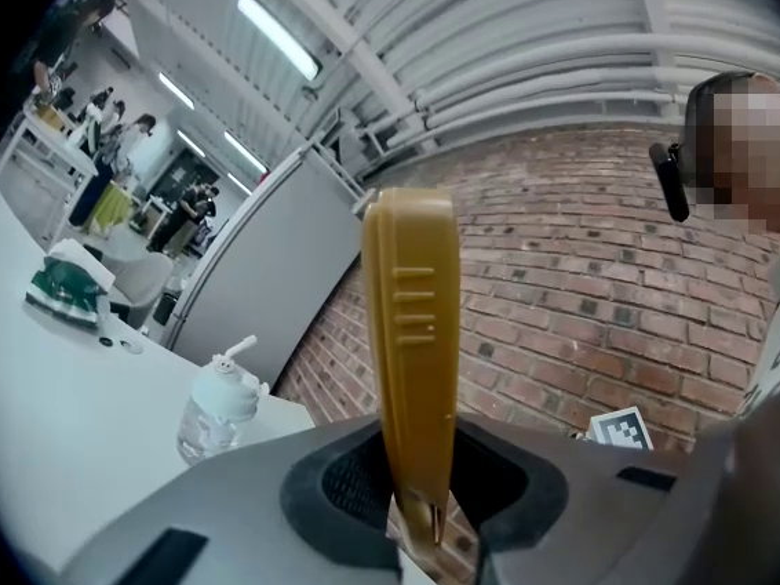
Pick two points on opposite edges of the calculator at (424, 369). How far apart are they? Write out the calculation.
True span ≈ 2.8 cm
Edges: (376, 369), (458, 369)
Span in pixels = 458 − 376 = 82 px
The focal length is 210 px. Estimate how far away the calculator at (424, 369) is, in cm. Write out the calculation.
Depth = focal length × true span / span in pixels = 210 × 2.8 / 82 = 7.2 cm
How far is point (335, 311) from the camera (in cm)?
100.4
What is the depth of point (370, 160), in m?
1.95
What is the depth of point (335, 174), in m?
1.34
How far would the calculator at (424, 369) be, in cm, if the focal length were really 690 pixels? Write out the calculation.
Depth = focal length × true span / span in pixels = 690 × 2.8 / 82 = 23.6 cm
